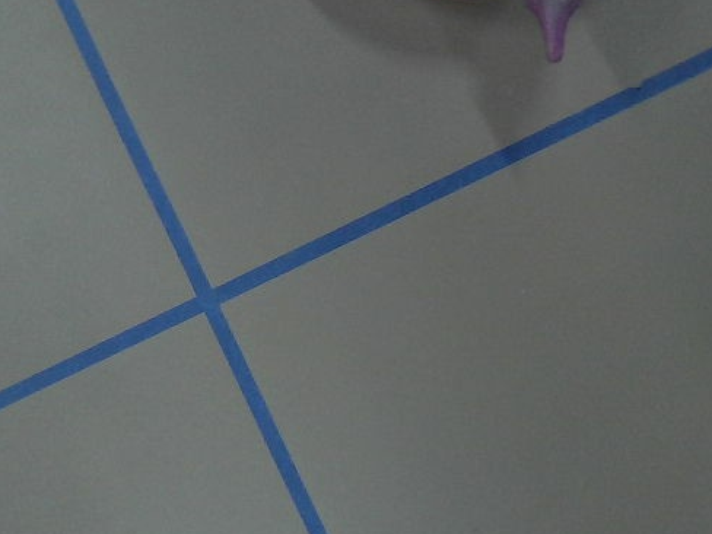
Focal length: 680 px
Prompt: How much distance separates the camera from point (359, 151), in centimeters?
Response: 38.8 cm, roughly.

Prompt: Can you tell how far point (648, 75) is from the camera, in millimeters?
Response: The depth is 366 mm.

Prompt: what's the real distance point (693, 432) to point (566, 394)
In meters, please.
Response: About 0.071 m.

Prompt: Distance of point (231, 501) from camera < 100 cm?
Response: yes

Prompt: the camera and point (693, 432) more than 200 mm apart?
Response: yes

